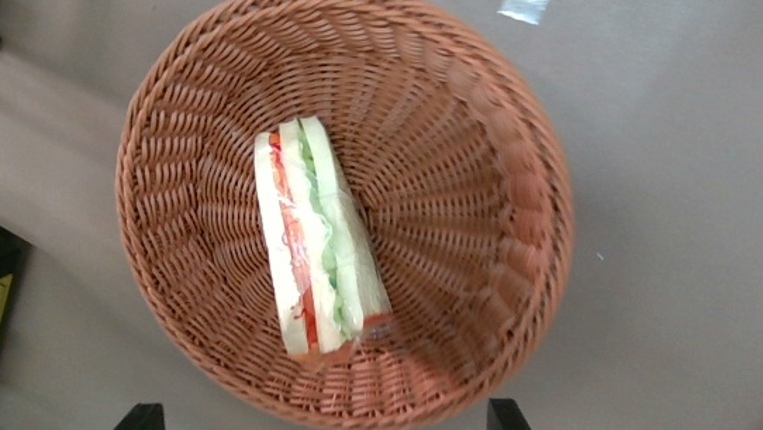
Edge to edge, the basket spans 0.29 metres.
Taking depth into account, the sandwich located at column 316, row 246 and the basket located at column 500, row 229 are 0.13 metres apart.
